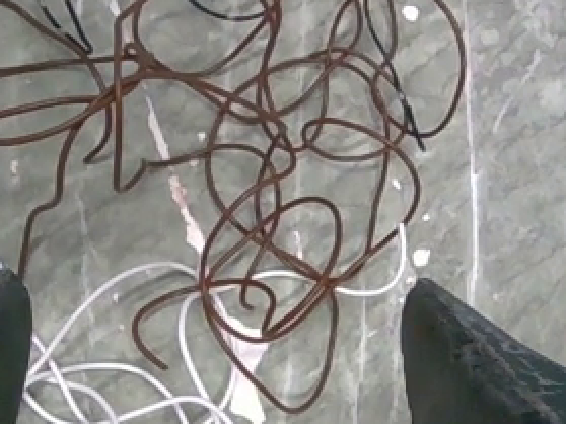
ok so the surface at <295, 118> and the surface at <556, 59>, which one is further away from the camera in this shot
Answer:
the surface at <556, 59>
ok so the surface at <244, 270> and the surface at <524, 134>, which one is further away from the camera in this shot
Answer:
the surface at <524, 134>
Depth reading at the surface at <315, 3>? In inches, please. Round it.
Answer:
13 inches
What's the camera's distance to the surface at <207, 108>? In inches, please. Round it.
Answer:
12 inches
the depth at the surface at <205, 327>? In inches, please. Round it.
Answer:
11 inches
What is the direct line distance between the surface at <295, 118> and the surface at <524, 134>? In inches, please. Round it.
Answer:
4 inches
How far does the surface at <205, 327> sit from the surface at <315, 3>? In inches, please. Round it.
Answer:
5 inches
